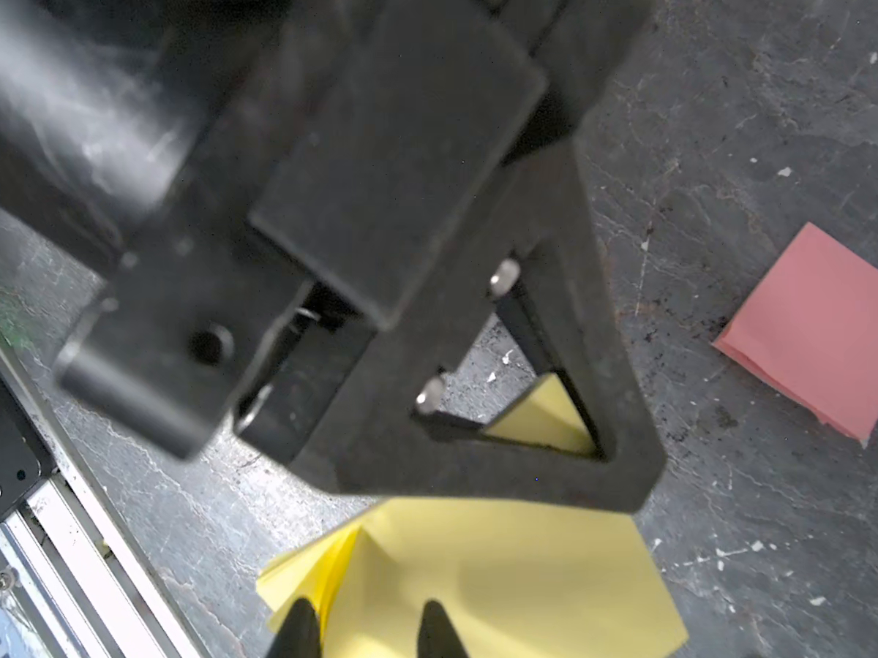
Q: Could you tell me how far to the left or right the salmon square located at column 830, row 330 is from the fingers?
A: 233 millimetres right.
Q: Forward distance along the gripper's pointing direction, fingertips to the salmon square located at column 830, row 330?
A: Around 168 millimetres.
